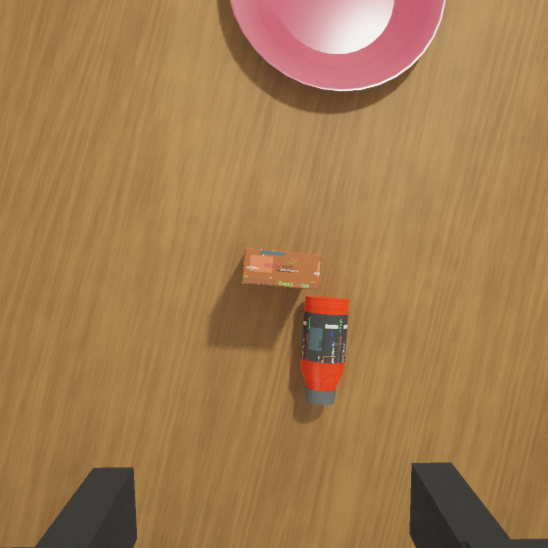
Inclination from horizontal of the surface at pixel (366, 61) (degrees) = 23
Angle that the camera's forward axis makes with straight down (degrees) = 5
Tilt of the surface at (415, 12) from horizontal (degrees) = 26
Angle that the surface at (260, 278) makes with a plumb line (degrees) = 89
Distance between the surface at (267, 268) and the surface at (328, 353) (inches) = 4.3
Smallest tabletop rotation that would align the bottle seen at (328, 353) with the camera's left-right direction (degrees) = 86
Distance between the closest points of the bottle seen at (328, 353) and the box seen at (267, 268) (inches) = 0.3
